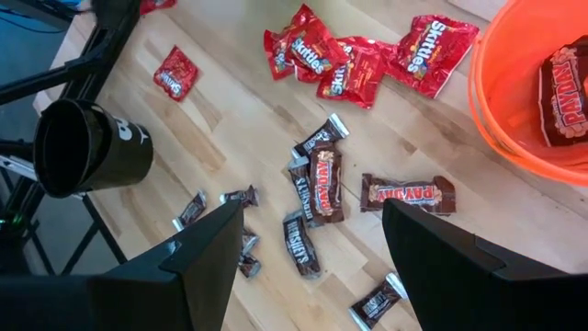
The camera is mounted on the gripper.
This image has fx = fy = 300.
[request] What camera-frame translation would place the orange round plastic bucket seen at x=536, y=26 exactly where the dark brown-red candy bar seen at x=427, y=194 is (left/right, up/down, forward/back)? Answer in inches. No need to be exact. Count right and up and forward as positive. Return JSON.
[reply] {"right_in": -2, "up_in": -6, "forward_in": 3}
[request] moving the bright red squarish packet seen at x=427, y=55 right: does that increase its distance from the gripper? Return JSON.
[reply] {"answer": true}
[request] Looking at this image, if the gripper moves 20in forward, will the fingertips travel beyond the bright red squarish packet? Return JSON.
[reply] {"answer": true}
